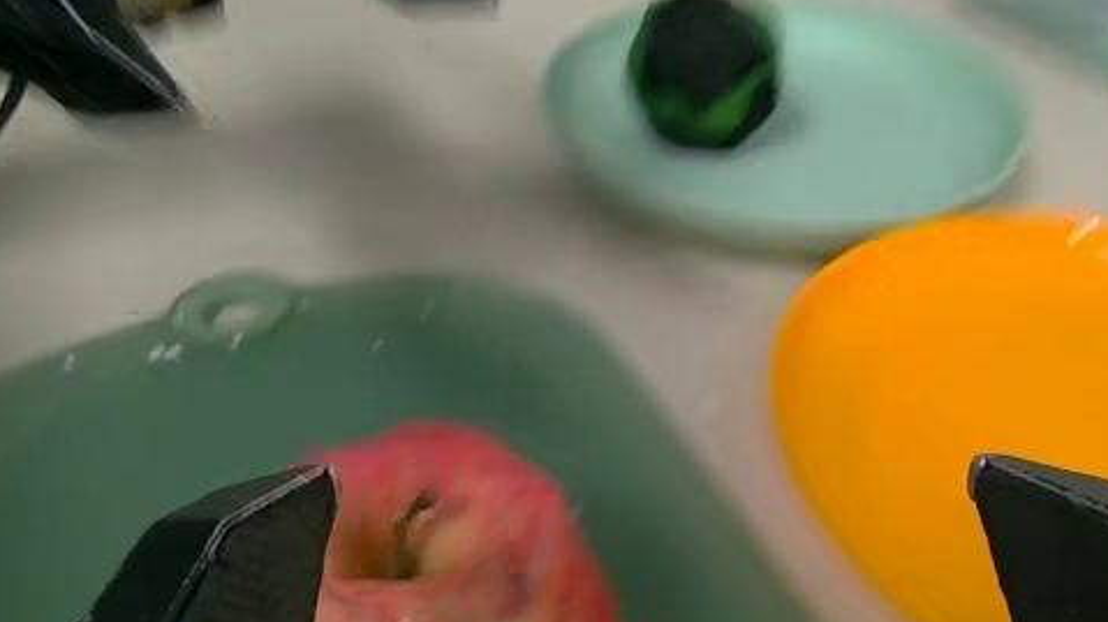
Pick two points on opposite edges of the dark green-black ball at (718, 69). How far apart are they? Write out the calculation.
Real size: about 5.9 cm
Endpoints: (628, 69), (778, 69)
Size in the image = 778 - 628 = 150 px
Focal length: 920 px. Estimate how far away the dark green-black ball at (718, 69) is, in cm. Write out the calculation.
Depth = focal length * real size / size in the image = 920 * 5.9 / 150 = 36.2 cm
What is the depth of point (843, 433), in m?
0.259
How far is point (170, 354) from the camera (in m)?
0.272
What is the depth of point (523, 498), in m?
0.154
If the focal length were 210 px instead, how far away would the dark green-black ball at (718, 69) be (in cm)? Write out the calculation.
Depth = focal length * real size / size in the image = 210 * 5.9 / 150 = 8.3 cm
